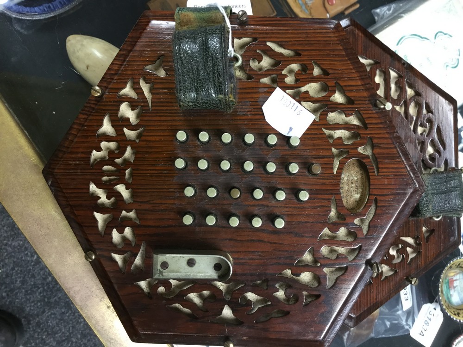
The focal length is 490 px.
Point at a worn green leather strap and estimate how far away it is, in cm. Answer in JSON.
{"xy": [203, 60], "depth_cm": 22.0}
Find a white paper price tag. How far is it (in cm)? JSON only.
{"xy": [286, 114], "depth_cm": 23.9}
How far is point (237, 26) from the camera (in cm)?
24.1
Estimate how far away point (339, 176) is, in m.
0.240
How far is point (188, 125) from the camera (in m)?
0.241
